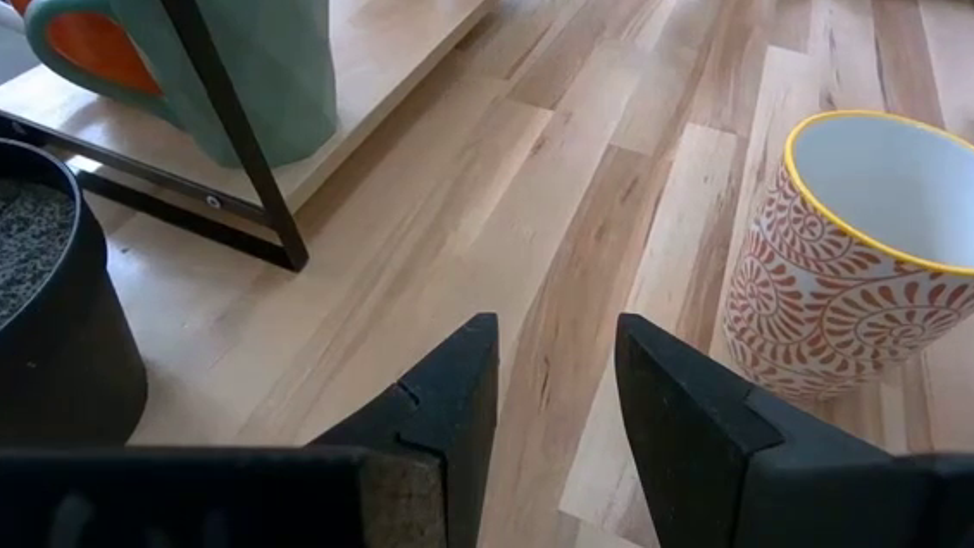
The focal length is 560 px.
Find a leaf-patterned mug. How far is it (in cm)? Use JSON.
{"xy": [899, 228], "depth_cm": 23.4}
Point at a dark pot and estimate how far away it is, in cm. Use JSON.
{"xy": [52, 378], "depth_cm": 17.7}
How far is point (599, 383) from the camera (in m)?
0.254
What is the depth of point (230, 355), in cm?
25.2
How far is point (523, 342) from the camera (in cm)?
26.6
